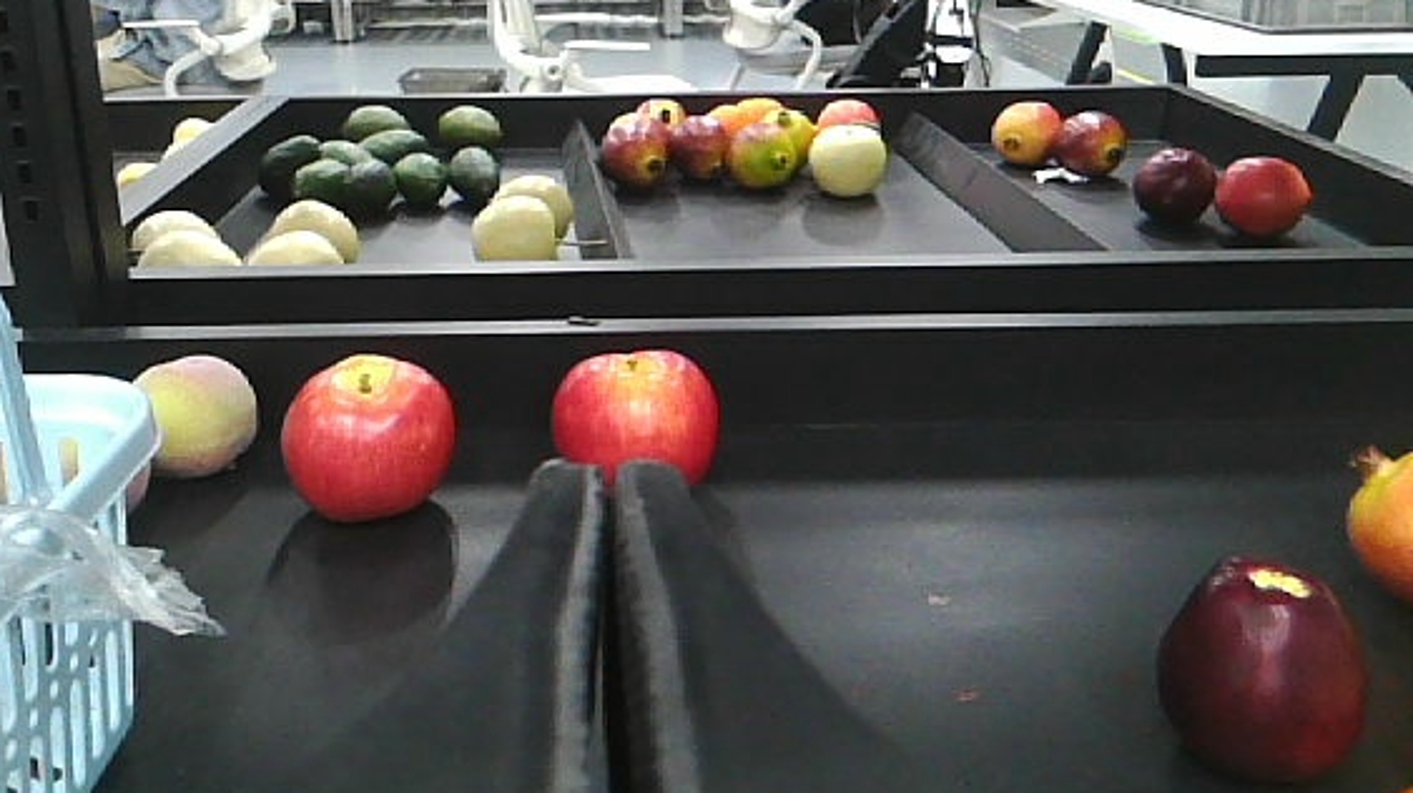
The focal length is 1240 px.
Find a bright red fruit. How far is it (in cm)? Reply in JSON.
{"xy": [628, 402], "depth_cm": 69.7}
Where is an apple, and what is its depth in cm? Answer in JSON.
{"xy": [1258, 658], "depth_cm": 48.3}
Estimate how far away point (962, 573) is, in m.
0.654
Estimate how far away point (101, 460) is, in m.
0.464
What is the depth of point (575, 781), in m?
0.068
